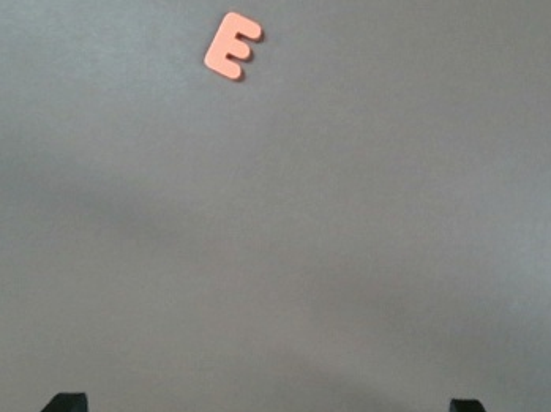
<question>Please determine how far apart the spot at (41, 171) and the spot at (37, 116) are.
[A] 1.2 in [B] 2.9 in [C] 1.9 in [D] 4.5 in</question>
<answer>A</answer>
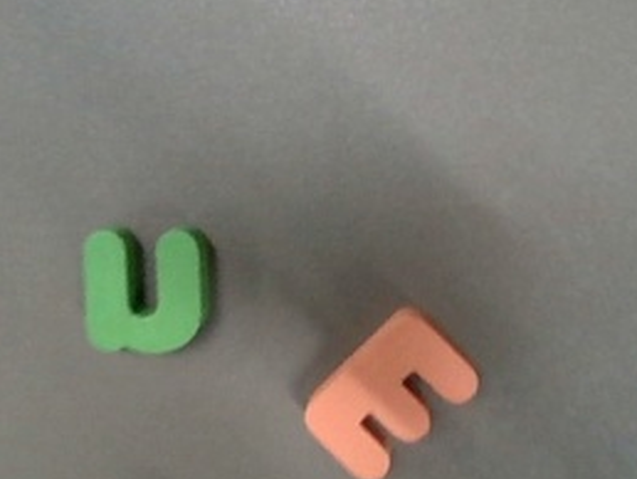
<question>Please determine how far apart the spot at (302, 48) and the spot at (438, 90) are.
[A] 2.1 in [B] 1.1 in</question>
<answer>B</answer>
